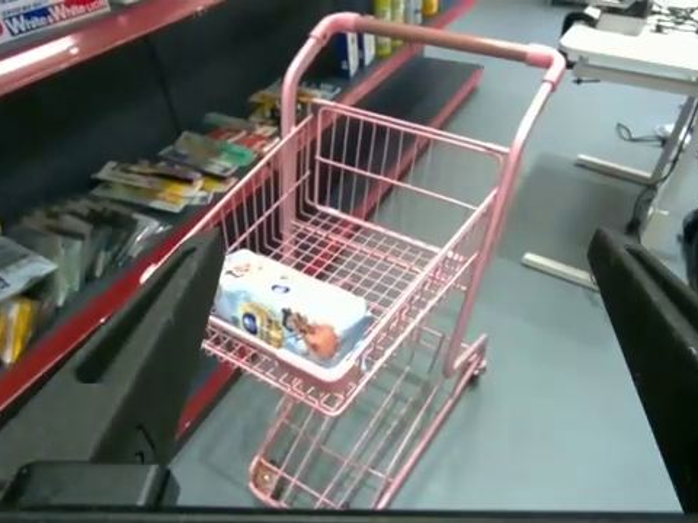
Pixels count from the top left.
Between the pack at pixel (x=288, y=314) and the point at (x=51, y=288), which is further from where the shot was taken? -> point at (x=51, y=288)
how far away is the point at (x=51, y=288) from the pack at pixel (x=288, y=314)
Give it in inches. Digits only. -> 20.6
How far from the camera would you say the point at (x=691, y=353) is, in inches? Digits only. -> 3.3
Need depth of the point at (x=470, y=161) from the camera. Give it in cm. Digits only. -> 203.6
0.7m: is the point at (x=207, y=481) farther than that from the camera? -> Yep
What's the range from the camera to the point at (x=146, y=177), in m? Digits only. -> 1.137
